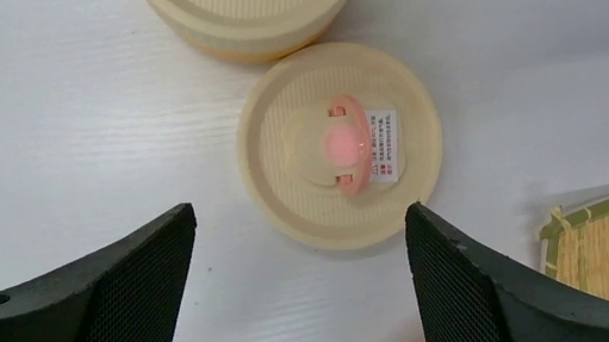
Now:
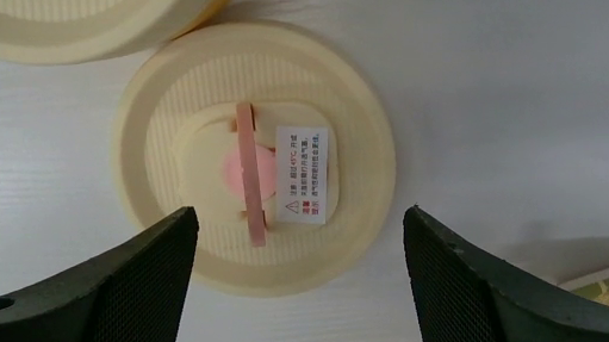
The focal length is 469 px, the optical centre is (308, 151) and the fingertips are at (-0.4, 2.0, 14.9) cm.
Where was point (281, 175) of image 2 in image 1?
[366, 145]
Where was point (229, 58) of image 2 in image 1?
[327, 67]
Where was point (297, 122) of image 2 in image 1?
[375, 106]
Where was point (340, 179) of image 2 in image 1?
[405, 146]
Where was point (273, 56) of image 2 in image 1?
[356, 65]
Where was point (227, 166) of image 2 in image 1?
[326, 141]
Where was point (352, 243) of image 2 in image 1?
[417, 196]
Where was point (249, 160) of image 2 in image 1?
[343, 135]
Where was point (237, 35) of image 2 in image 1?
[334, 50]
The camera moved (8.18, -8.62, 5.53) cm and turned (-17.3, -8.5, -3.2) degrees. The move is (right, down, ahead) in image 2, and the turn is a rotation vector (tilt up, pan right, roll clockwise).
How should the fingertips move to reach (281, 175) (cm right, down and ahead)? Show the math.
Match in image 1: (366, 145)
Lens distortion: small
Without the rotation = (366, 145) rotated by (17.3, 8.5, 3.2) degrees = (448, 1)
Parallax in y = 1 − 175 = -174 px
Pixels from centre = 1 − 151 = -150 px
Depth = (focal length × move down − pixels from centre × move ahead) / parallax = (469 × (-8.62) − (-150) × 5.53) / (-174) = (-4042.78 − (-829.5)) / (-174) = -3213.28 / (-174) = 18.5 cm
Right of the camera = (x − centre x) × depth / focal length = (281 − 308) × 18.5 / 469 = -1.1 cm
Down from the camera = (y − centre y) × depth / focal length = (175 − 151) × 18.5 / 469 = 0.9 cm
From the fingertips = (right, down, depth) − fingertips = (-1.1, 0.9, 18.5) − (-0.4, 2.0, 14.9) = (-0.7, -1.1, 3.6) cm
Between the fingers? no
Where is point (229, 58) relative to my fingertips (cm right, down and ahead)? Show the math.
Match in image 1: (327, 67)
Lens distortion: small
Without the rotation = (327, 67) rotated by (17.3, 8.5, 3.2) degrees = (414, -93)
Parallax in x = 414 − 229 = 185 px
Pixels from centre = 414 − 308 = 106 px
Depth = (focal length × move right − pixels from centre × move ahead) / parallax = (469 × 8.18 − 106 × 5.53) / 185 = (3836.42 − 586.18) / 185 = 3250.24 / 185 = 17.6 cm
Right of the camera = (x − centre x) × depth / focal length = (229 − 308) × 17.6 / 469 = -3.0 cm
Down from the camera = (y − centre y) × depth / focal length = (58 − 151) × 17.6 / 469 = -3.5 cm
From the fingertips = (right, down, depth) − fingertips = (-3.0, -3.5, 17.6) − (-0.4, 2.0, 14.9) = (-2.6, -5.5, 2.7) cm
Between the fingers? no
